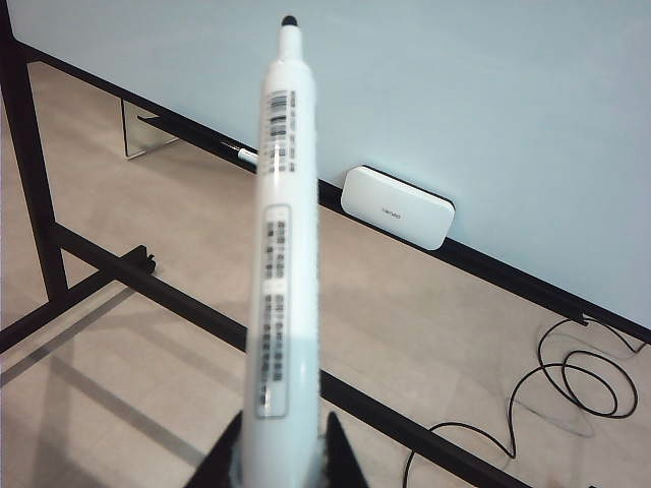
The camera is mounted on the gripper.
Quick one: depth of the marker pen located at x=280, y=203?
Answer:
10.0 cm
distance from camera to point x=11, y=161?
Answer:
166.0 cm
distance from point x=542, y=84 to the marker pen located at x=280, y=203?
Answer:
40.3 cm
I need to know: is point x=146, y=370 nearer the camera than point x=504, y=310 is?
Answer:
yes
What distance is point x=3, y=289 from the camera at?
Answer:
121.0 cm
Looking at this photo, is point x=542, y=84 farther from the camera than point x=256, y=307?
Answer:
yes
